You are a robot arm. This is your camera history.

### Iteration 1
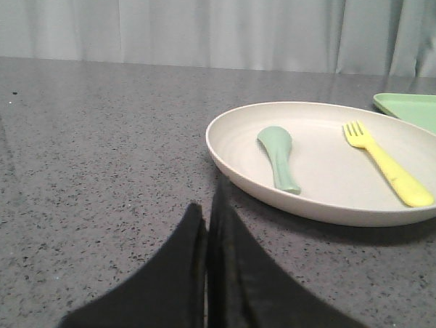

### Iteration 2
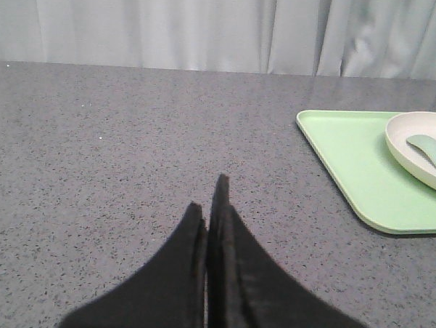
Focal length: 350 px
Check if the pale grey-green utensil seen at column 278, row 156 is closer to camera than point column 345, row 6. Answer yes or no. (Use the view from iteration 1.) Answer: yes
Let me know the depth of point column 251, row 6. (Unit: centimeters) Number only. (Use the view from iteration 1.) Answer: 68.6
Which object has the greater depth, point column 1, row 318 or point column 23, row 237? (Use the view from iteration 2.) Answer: point column 23, row 237
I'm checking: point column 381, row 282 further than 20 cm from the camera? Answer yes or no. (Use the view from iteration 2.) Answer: yes
